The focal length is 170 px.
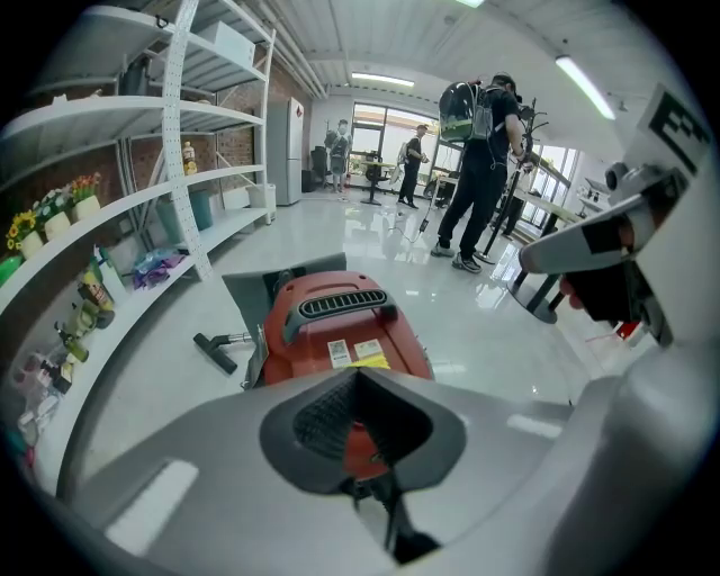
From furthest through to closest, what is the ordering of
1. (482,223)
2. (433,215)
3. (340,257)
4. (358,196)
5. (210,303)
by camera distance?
(358,196), (433,215), (482,223), (210,303), (340,257)

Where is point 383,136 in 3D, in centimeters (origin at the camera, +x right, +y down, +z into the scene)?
(66.2, -421.3, 375.5)

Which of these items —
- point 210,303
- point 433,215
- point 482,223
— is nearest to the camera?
point 210,303

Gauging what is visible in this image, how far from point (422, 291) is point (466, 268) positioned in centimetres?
62.0

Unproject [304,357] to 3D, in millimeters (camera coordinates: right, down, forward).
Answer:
(-56, 69, 163)

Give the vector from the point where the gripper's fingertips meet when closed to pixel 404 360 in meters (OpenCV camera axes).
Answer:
(0.042, 0.026, 0.067)

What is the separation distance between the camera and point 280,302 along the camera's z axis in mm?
215

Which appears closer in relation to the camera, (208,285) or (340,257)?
(340,257)

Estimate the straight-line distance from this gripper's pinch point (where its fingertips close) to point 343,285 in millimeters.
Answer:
156

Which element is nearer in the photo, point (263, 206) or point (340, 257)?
point (340, 257)

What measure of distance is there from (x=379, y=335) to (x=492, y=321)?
1026mm

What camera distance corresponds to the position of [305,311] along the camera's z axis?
0.532 feet

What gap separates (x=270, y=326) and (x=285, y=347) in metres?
0.039

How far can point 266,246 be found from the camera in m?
1.214

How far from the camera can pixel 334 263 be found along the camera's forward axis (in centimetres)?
36.5

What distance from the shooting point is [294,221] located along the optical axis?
5.730 ft

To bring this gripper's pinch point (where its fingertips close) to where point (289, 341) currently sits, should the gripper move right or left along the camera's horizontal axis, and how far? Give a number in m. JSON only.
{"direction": "left", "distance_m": 0.080}

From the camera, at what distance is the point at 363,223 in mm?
1900

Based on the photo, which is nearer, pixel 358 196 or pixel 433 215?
pixel 433 215

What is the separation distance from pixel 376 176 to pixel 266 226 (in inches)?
87.07

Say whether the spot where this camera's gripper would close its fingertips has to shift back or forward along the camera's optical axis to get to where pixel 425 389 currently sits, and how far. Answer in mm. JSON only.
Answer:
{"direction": "back", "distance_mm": 42}

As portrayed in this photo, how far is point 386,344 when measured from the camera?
18.9 centimetres

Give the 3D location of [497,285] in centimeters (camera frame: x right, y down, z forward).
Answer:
(116.2, -3.4, 120.0)

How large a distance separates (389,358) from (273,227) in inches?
69.89

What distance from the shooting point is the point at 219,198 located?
4.583ft

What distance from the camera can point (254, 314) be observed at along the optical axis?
0.337m

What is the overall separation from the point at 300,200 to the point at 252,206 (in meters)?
1.282
